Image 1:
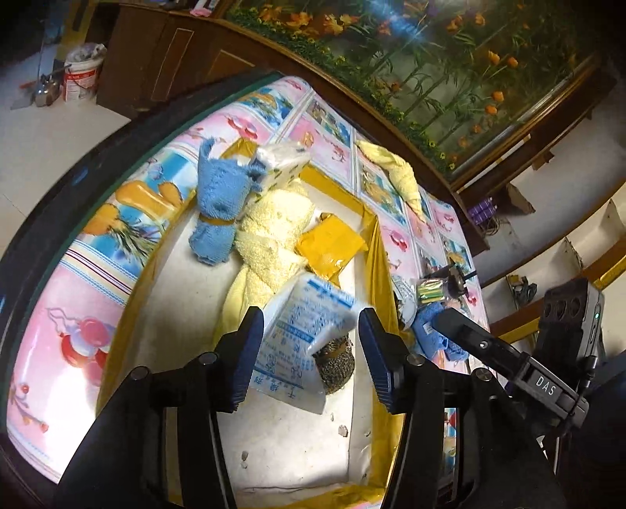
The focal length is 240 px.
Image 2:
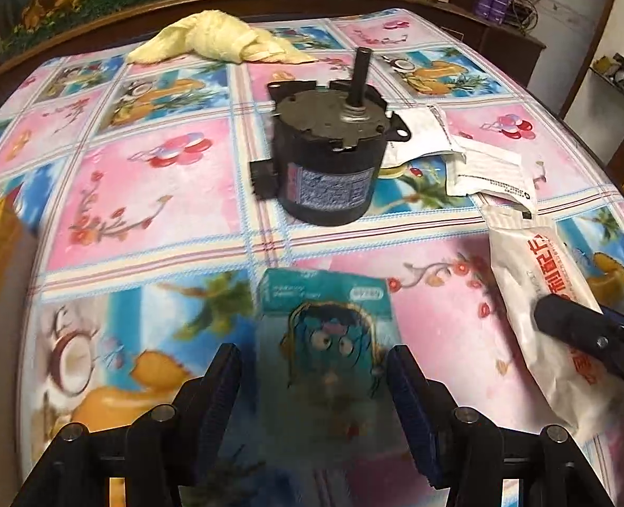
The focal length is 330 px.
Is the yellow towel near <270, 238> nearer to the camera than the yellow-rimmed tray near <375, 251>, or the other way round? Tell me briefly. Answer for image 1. The closer one is the yellow towel.
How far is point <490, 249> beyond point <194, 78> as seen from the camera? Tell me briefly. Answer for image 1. 54.7 cm.
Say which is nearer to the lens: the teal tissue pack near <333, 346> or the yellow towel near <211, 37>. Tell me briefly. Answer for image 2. The closer one is the teal tissue pack.
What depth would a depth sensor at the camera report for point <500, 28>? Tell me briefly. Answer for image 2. It's about 93.5 cm away.
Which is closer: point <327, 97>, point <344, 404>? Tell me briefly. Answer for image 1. Point <344, 404>, I think.
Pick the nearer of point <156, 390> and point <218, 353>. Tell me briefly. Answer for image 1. The closer one is point <156, 390>.
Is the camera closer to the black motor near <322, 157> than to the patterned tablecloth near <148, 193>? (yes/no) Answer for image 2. Yes.
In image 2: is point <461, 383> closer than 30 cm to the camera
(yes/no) Yes.
